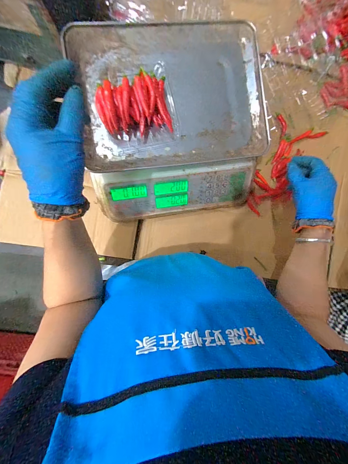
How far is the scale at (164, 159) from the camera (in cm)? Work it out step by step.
Edges: (85, 136), (270, 136)
Actual span ≈ 36.4 cm
Apparent span = 270 − 85 = 185 px
Focal length ≈ 190 px
Depth = focal length × actual span / apparent span = 190 × 36.4 / 185 = 37.4 cm
